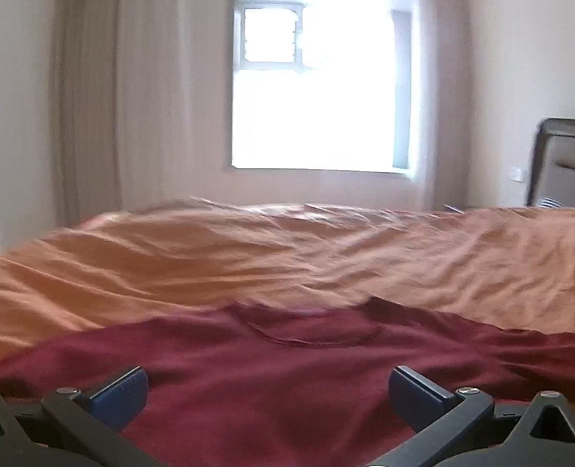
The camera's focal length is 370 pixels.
Taking depth into account, what's the distance between the surface at 423,40 and the surface at 393,234?
approximately 2.36 m
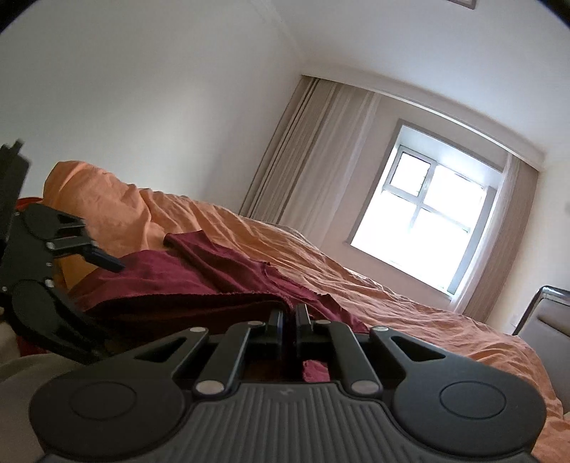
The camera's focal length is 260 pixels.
Taking depth into account, what's the distance between the surface at 284,29 and the surface at 112,379?
approximately 3.26 m
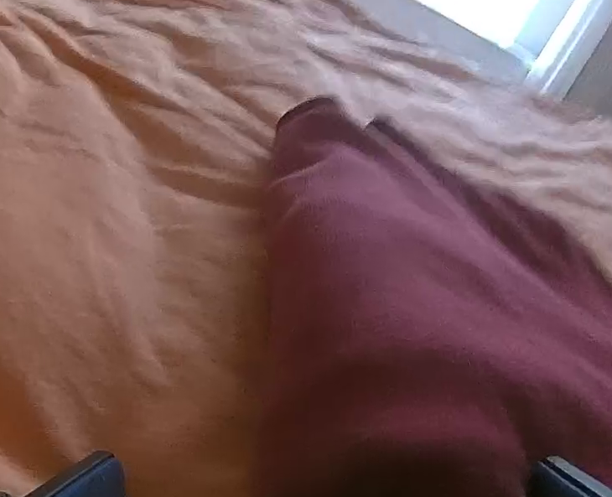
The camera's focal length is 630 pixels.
Taking depth into account, what's the distance between the surface at 248,35 and the surface at 481,122?
approximately 0.29 m
